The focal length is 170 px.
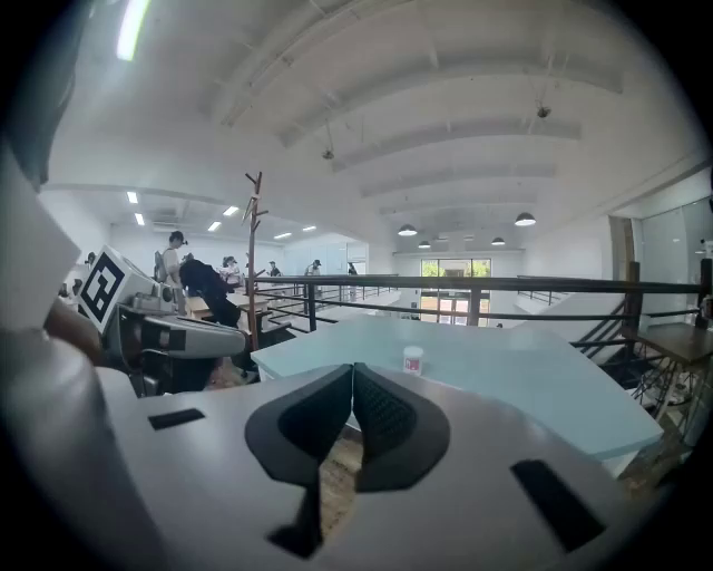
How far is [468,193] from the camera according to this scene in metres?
4.08

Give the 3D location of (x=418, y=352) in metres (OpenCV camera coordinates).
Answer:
(0.175, 0.198, 0.439)

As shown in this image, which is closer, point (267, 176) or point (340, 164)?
point (267, 176)

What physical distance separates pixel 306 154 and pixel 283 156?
1.730ft

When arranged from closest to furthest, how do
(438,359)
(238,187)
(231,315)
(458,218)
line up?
1. (438,359)
2. (231,315)
3. (238,187)
4. (458,218)

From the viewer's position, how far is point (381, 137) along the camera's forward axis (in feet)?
9.41

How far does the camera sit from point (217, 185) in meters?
2.37

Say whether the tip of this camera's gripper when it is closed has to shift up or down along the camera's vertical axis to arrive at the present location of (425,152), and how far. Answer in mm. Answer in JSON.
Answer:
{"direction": "up", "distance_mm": 3049}

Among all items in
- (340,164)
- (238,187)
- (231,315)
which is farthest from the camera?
(340,164)

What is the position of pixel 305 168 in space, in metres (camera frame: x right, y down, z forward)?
(-1.166, -2.647, 3.398)

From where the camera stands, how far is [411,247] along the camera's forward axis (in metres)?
6.85

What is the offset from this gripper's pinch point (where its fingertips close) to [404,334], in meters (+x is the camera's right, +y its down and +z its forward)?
(0.255, 0.207, 0.711)

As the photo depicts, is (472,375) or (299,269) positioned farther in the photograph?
(299,269)

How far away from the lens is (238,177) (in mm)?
2559

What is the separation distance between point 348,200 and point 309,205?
4.374ft

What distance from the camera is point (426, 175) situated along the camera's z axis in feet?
12.94

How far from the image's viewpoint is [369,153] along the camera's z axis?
333.9 centimetres

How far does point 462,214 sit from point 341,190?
4.16 m

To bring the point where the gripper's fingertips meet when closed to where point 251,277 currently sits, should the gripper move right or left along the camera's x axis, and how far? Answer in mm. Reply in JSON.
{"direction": "left", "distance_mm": 637}

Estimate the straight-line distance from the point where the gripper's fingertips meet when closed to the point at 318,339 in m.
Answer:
0.70

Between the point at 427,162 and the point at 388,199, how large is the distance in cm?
181.2

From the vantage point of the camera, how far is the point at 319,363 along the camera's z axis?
54.2 cm

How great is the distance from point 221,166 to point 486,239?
815.0cm

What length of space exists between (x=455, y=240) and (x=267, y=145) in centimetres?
679.7

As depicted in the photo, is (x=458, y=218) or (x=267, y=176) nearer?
(x=267, y=176)

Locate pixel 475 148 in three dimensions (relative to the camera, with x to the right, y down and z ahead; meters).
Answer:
(2.591, -2.914, 2.620)

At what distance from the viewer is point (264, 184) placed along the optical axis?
2.96m
